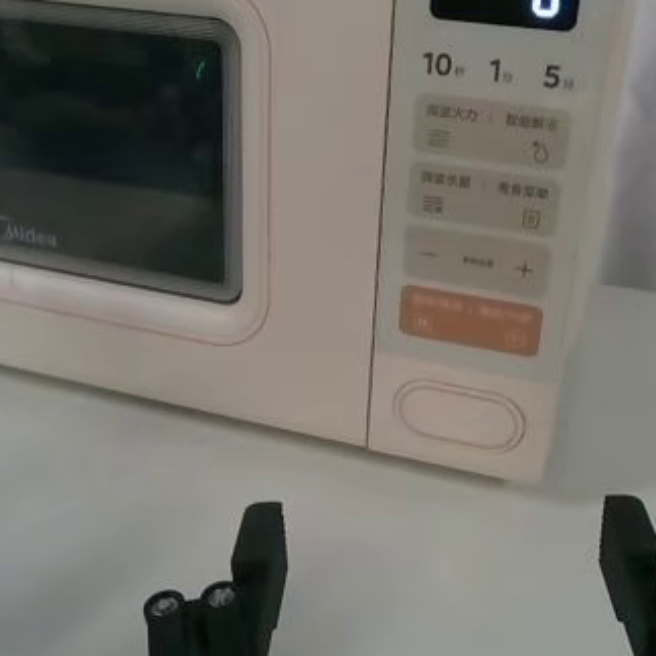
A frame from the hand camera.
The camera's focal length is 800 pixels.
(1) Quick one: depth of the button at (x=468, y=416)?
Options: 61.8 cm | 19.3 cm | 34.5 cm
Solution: 34.5 cm
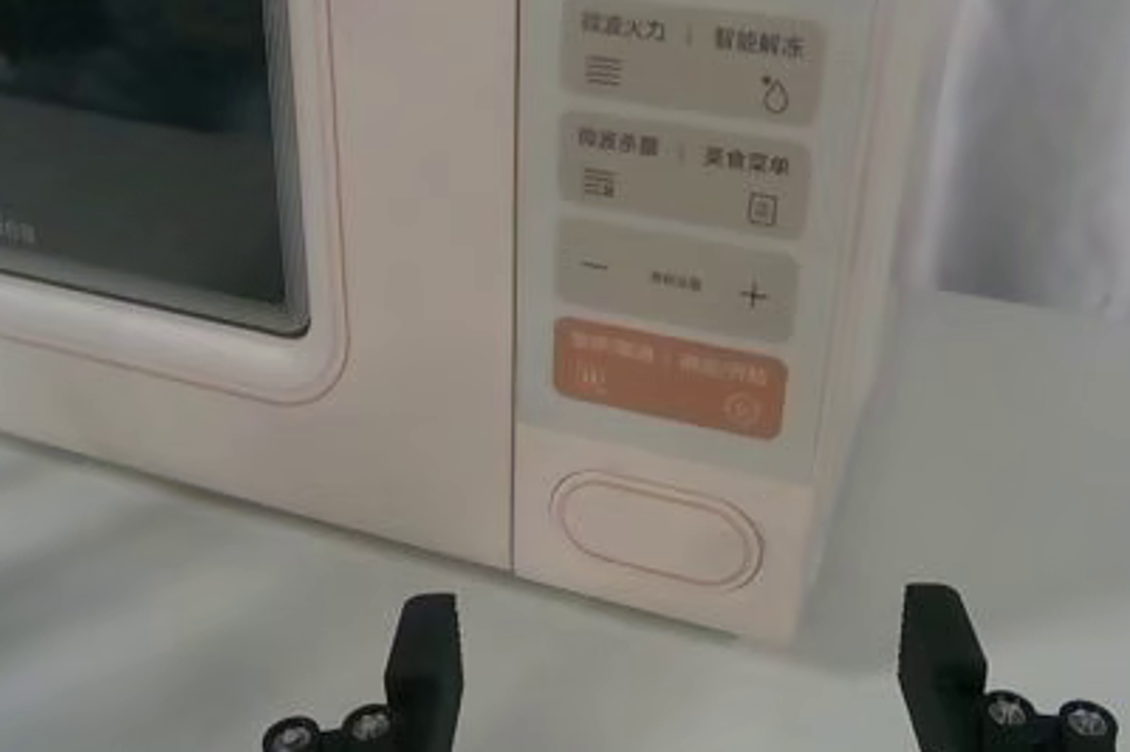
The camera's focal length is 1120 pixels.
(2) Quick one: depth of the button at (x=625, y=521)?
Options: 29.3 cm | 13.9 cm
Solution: 29.3 cm
